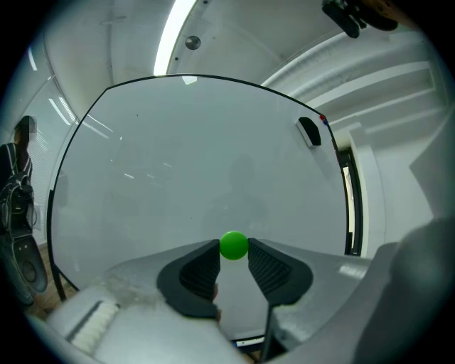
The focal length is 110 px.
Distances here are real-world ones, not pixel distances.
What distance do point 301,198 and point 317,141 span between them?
21.0 cm

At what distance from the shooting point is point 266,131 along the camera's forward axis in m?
0.287

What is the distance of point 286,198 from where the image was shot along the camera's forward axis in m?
0.245

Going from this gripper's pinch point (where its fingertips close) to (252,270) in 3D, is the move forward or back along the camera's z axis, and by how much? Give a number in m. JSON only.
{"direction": "back", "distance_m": 0.021}

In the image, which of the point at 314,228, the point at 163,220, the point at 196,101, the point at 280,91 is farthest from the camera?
the point at 280,91

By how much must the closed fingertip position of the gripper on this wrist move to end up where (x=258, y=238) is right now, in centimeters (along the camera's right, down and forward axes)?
(5.6, 6.5, 10.2)

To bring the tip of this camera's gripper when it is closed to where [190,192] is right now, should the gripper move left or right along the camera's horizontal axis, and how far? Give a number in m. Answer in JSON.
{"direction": "left", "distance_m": 0.088}

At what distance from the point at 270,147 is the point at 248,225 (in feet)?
0.682

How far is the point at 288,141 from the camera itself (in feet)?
0.961

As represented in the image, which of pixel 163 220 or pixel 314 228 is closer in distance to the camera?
pixel 163 220

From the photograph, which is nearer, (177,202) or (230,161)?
(177,202)

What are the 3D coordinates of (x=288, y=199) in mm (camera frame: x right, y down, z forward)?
(147, 41, 245)

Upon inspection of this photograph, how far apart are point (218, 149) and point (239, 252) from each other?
0.709 ft

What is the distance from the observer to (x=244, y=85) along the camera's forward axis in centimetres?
33.9

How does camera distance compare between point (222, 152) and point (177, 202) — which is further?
point (222, 152)

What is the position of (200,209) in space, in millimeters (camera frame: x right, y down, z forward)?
(-58, 54, 209)

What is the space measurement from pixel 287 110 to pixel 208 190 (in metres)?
0.416

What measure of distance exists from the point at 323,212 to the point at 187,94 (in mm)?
572

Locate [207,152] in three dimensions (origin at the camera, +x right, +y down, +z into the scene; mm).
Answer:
(-50, -71, 241)

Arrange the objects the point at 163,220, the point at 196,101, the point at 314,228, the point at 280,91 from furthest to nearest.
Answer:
the point at 280,91, the point at 196,101, the point at 314,228, the point at 163,220

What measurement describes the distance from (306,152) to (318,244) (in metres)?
0.285

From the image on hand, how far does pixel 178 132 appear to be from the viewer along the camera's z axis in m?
0.242

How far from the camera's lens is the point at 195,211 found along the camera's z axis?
0.206 m

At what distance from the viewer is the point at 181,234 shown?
19.1 cm

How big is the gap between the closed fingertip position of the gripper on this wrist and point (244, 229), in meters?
0.114

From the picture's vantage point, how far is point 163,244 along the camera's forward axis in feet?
0.587

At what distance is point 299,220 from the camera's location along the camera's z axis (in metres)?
0.237
